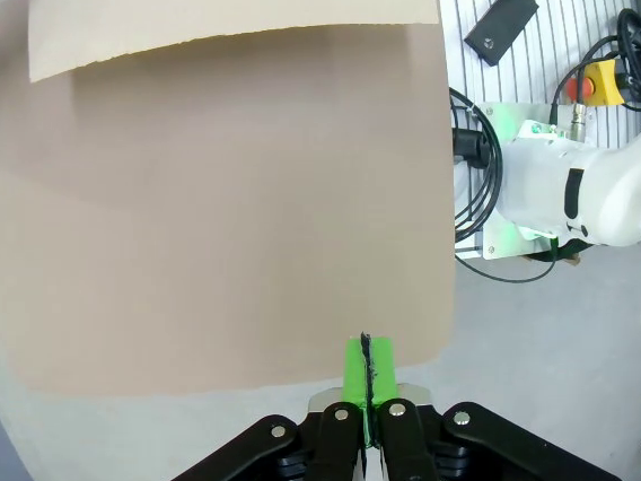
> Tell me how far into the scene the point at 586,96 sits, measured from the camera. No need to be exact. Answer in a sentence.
The picture puts the point at 586,96 at a depth of 53 cm.
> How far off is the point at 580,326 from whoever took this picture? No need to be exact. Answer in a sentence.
The picture puts the point at 580,326 at a depth of 150 cm.
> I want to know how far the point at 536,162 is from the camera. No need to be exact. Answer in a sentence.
Relative to the camera, the point at 536,162 sits at a depth of 49 cm.
